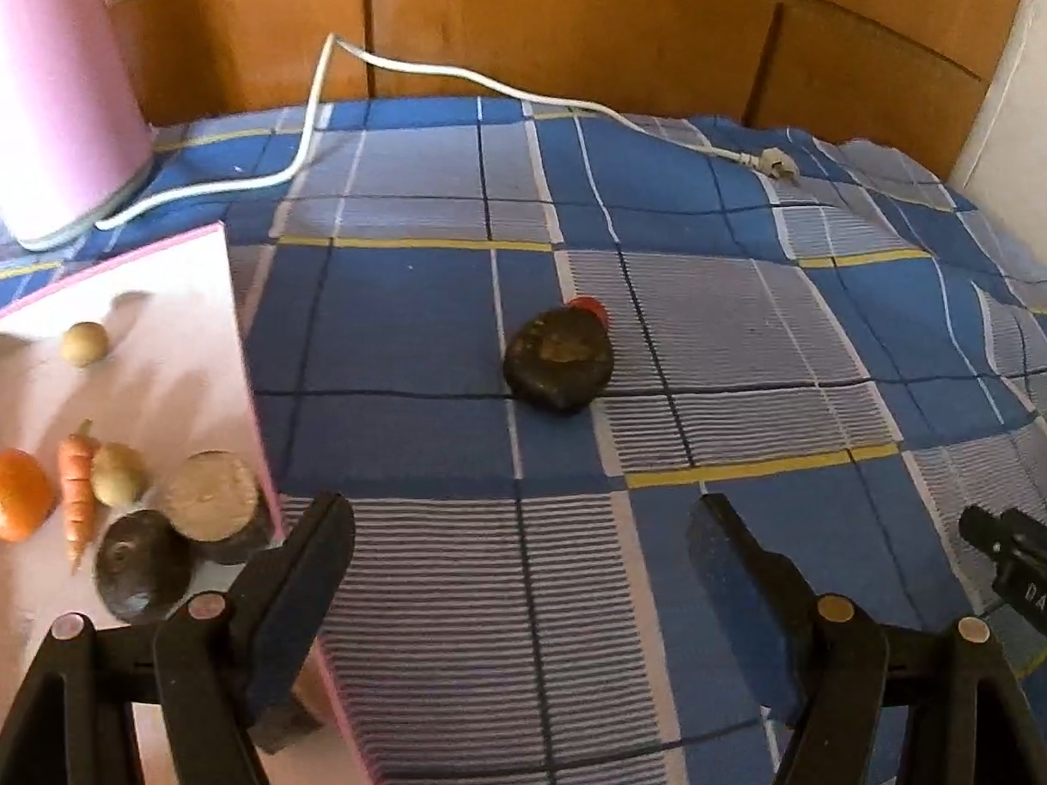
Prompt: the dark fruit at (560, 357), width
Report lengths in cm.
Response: 4.8 centimeters

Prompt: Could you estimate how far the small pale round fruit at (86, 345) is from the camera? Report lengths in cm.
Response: 19.8 centimeters

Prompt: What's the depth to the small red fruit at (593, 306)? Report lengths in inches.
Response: 9.9 inches

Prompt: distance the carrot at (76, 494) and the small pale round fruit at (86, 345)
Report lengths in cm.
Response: 8.6 centimeters

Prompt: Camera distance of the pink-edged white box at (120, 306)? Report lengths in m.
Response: 0.236 meters

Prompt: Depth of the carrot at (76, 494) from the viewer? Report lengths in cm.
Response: 15.1 centimeters

